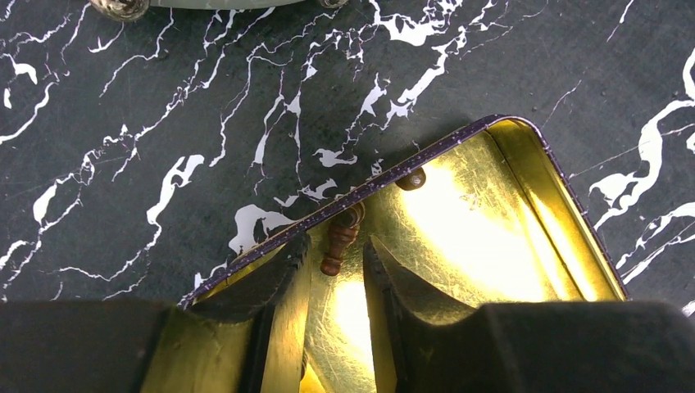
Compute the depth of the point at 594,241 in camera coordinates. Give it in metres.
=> about 0.139 m
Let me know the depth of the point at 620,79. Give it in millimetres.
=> about 179 mm
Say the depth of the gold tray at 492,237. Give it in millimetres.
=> about 188 mm
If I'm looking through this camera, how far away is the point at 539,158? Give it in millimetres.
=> about 145 mm
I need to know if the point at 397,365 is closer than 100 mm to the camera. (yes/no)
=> yes
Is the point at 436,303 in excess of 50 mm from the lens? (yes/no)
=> yes
